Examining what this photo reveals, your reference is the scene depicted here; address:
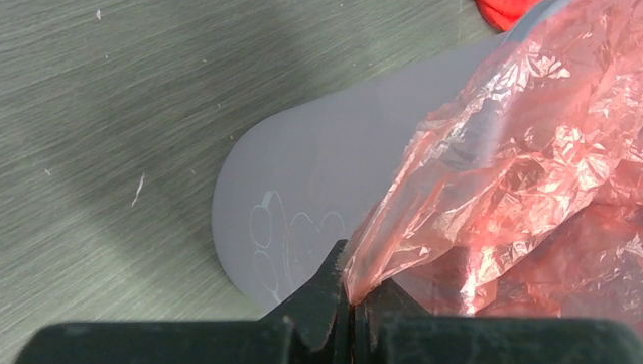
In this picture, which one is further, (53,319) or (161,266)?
(161,266)

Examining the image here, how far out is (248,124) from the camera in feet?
1.244

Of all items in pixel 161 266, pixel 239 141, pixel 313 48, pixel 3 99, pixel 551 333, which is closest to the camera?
pixel 551 333

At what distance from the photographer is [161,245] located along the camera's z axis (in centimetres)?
34.1

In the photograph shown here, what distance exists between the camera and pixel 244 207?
0.316 meters

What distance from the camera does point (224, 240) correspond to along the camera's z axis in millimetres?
346

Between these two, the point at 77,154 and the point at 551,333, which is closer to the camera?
the point at 551,333

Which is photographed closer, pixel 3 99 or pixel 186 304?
pixel 3 99

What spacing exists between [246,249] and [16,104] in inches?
6.72

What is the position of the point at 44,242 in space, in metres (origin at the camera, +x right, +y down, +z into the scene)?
(-0.181, 0.040, 0.299)

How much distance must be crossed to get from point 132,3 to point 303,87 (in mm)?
150

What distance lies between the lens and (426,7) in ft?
1.641

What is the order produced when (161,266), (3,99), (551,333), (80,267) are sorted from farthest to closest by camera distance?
(161,266) → (80,267) → (3,99) → (551,333)

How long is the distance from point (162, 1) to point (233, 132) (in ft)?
0.357

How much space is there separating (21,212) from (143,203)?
0.238ft

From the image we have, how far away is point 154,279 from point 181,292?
0.024m

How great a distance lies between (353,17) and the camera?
0.440 m

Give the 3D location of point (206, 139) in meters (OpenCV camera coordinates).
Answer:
(-0.091, -0.034, 0.359)

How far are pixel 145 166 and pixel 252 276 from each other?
0.113 metres

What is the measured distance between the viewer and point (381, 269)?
10.6 cm

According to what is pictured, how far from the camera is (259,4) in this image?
0.382 meters

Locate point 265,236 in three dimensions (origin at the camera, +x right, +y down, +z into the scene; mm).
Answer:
(-36, 36, 293)

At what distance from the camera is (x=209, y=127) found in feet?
1.182
